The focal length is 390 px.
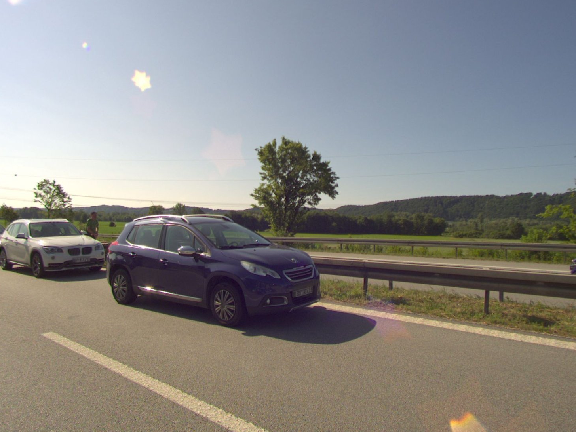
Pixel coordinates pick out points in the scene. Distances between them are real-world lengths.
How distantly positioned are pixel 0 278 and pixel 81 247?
2385 mm

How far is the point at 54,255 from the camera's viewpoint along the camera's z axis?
32.0 ft

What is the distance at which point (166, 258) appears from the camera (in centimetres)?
606

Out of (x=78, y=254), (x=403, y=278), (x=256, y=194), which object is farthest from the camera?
(x=256, y=194)

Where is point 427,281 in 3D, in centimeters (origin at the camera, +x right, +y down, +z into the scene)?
(218, 100, 643)

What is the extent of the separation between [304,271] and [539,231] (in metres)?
18.2

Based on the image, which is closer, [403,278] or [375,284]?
[403,278]

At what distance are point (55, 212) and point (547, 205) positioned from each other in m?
64.4

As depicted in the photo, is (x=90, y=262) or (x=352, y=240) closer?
(x=90, y=262)

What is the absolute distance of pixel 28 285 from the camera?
879 cm

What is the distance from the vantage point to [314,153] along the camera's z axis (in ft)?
102

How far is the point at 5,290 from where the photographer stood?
8.08 metres

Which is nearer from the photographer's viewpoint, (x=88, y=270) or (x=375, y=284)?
(x=375, y=284)

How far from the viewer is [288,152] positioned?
30292mm

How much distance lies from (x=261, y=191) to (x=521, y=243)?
16490mm

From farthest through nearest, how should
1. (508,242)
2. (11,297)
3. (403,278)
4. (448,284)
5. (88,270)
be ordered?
(508,242), (88,270), (11,297), (403,278), (448,284)

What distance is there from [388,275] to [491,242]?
13282 millimetres

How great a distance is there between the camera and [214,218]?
696cm

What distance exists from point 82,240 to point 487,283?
32.2 feet

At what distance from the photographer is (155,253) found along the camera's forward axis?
6.24m

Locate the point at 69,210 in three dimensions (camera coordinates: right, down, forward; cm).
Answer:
(-3671, -93, 6340)

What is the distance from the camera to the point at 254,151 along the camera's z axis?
3161 cm

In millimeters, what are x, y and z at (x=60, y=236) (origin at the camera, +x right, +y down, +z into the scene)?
(-6522, 567, 10824)
